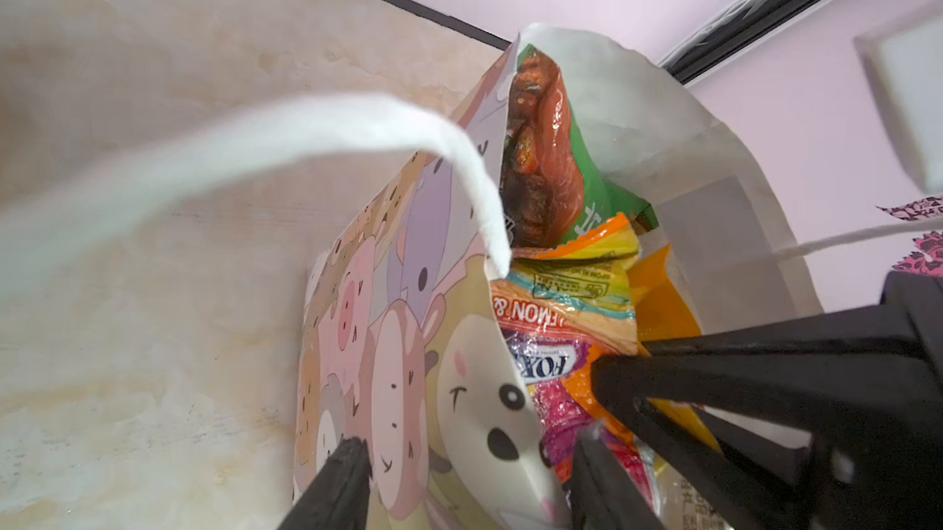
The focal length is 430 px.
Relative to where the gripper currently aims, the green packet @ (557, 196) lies four centimetres to the right and two centimetres up.
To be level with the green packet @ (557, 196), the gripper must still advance eight centimetres.
